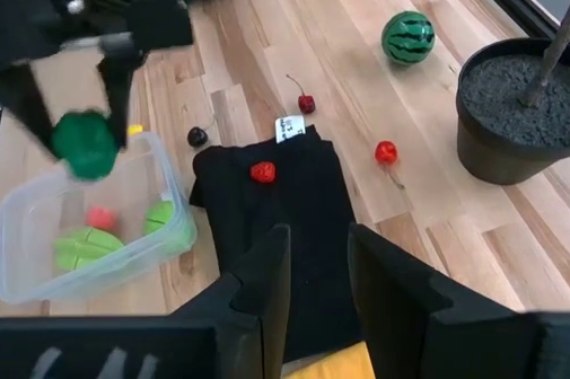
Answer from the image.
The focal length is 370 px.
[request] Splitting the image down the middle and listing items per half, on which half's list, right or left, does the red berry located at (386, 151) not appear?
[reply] Left
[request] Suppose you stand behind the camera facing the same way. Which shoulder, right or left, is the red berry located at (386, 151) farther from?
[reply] Left
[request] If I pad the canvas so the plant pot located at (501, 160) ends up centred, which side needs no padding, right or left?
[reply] Left
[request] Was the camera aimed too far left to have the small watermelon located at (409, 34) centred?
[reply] Yes
